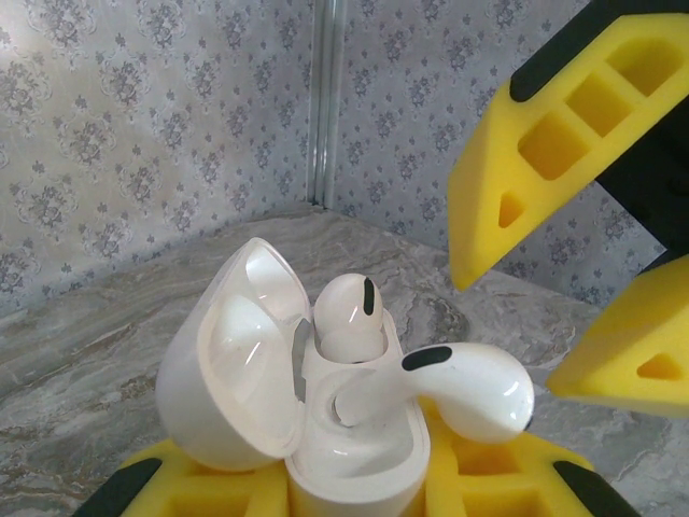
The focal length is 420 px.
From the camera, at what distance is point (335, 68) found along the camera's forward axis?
776 millimetres

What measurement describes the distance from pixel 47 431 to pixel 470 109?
2.178 feet

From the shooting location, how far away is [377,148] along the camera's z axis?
0.793 m

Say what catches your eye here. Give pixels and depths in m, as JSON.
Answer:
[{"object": "white charging case", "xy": [355, 453], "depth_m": 0.062}]

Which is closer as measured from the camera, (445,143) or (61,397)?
(61,397)

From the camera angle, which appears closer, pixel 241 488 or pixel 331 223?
pixel 241 488

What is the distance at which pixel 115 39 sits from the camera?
1.603 ft

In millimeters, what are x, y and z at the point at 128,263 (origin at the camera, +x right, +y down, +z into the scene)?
(-301, 7, 591)

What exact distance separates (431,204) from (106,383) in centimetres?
57.7

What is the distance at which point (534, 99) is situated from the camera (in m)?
0.086

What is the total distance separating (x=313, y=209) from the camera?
81.8 centimetres

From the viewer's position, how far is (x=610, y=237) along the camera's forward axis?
602 mm

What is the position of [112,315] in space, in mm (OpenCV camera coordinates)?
(-260, 64, 475)

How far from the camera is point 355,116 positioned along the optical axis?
0.797 meters

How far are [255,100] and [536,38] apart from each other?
0.429 metres

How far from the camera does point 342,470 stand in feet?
0.197

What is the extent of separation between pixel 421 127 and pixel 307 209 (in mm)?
258

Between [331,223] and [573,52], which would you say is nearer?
[573,52]
